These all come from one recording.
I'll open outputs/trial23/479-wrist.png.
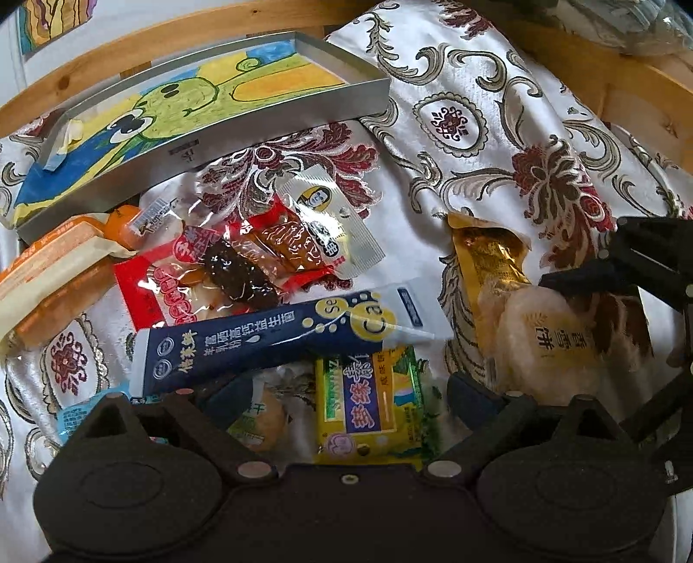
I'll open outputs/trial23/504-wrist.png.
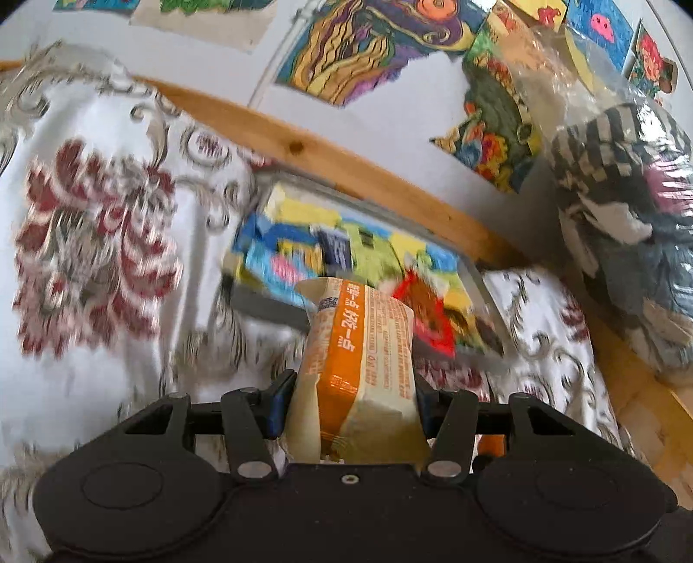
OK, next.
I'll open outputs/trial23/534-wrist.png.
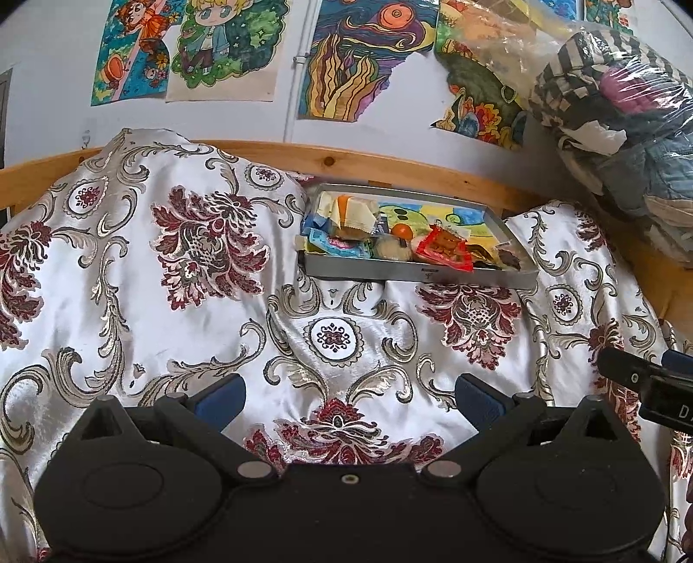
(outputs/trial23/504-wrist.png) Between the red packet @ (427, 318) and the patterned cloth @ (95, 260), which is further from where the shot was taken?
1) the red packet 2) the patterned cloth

1

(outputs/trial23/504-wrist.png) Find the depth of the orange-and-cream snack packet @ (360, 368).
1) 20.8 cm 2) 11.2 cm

2

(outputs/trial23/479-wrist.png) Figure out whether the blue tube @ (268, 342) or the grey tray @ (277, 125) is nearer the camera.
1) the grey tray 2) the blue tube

2

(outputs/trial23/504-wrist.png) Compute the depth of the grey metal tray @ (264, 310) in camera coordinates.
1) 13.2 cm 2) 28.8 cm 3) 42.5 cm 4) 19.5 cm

2

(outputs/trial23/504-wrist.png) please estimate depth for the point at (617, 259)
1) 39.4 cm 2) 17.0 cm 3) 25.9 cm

1

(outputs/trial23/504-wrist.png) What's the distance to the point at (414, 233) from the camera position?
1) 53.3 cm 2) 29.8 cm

1

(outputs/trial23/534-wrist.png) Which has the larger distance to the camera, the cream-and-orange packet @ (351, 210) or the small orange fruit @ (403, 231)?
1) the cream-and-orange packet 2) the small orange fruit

2

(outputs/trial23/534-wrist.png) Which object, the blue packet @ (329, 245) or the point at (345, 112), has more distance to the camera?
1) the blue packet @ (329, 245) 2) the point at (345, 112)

2

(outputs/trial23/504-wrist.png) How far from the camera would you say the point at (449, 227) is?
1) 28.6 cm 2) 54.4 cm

2

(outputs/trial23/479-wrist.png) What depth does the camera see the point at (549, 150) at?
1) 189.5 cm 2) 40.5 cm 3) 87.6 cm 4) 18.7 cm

4

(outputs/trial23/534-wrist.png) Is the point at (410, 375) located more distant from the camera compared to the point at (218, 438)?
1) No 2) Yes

2

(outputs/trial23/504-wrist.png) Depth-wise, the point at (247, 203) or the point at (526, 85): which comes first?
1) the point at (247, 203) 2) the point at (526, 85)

1

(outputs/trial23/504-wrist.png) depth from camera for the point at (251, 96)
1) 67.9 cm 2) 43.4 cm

2

